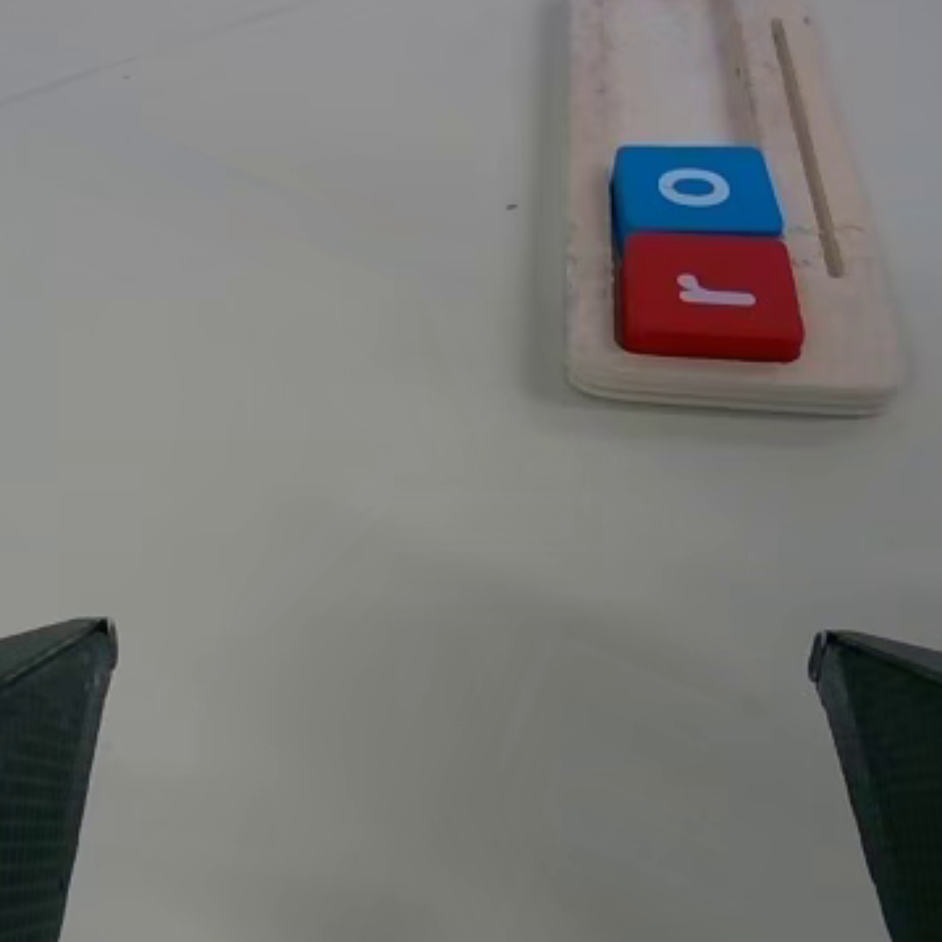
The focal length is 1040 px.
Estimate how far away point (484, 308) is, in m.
0.221
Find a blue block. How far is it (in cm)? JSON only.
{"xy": [665, 187], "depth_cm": 21.8}
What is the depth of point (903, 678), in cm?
8.6
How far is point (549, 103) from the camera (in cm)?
26.1
